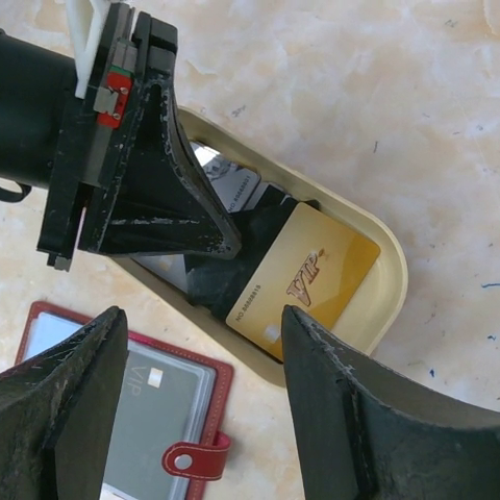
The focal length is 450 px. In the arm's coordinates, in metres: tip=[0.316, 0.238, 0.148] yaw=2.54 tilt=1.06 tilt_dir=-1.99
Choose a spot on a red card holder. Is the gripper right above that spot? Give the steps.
Red card holder: at (192, 460)
Where the gripper would land: (270, 320)
Error right in the image ≈ -0.044 m
Error up in the image ≈ -0.080 m
Image right, in the arm's axes = (cos(yaw), sin(yaw)) = (cos(2.54), sin(2.54)) = (-0.824, 0.566)
Image up, in the arm's axes = (-sin(yaw), cos(yaw)) = (-0.566, -0.824)
Move = error right * image right + error up * image up = -0.044 * (-0.824, 0.566) + (-0.080) * (-0.566, -0.824) = (0.082, 0.041) m
New position = tip + move = (0.316, 0.238) + (0.082, 0.041) = (0.398, 0.279) m
Distance to move = sqrt(0.082^2 + 0.041^2) = 0.092 m
Lined up (within 0.02 m)? 0.092 >= 0.02, so no
